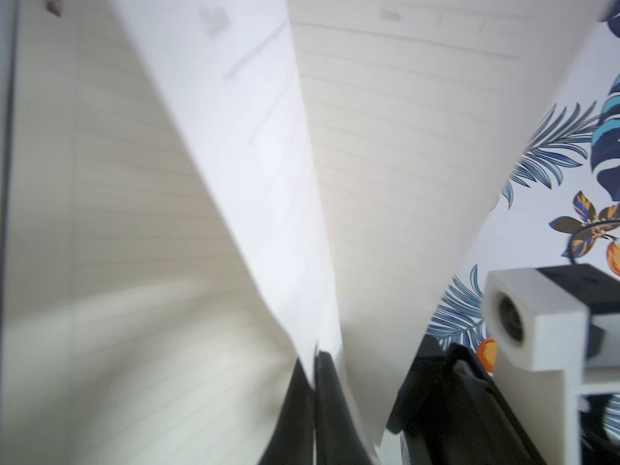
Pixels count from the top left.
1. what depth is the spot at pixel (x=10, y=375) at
0.070 m
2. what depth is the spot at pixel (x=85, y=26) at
0.092 m
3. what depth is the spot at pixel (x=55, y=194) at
0.081 m
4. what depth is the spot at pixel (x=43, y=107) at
0.080 m
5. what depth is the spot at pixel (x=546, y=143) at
0.489 m
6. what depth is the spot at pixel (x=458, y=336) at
0.611 m
